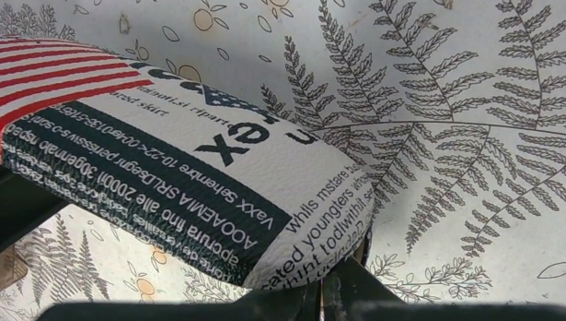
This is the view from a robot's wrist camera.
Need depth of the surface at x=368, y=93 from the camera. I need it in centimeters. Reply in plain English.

Along the camera's viewing axis, the surface at x=368, y=93 is 13.7 centimeters out.

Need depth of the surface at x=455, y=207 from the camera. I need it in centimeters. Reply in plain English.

Along the camera's viewing axis, the surface at x=455, y=207 is 13.5 centimeters out.

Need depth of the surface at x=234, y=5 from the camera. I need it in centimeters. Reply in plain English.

Along the camera's viewing axis, the surface at x=234, y=5 is 15.1 centimeters out.

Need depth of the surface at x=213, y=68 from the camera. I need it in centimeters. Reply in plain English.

Along the camera's viewing axis, the surface at x=213, y=68 is 16.4 centimeters out.

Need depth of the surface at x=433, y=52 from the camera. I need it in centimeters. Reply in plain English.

Along the camera's viewing axis, the surface at x=433, y=52 is 12.3 centimeters out.

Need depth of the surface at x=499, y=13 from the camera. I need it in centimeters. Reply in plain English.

Along the camera's viewing axis, the surface at x=499, y=13 is 11.1 centimeters out.

